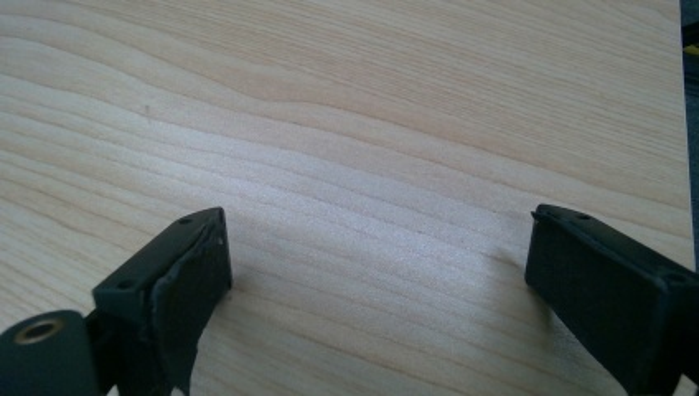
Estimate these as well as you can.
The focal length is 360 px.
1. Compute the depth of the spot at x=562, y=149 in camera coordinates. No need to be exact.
About 5in.
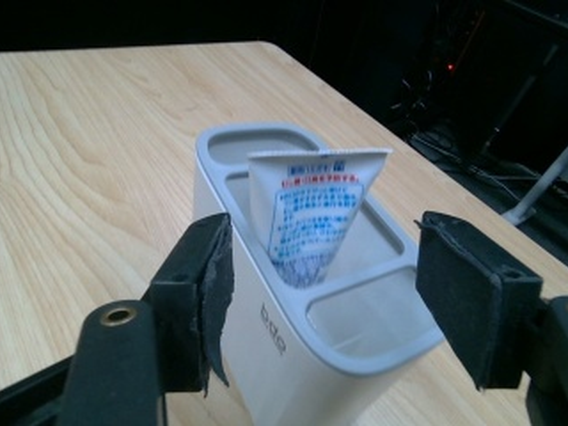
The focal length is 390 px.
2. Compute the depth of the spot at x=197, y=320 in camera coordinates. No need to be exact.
About 3in.
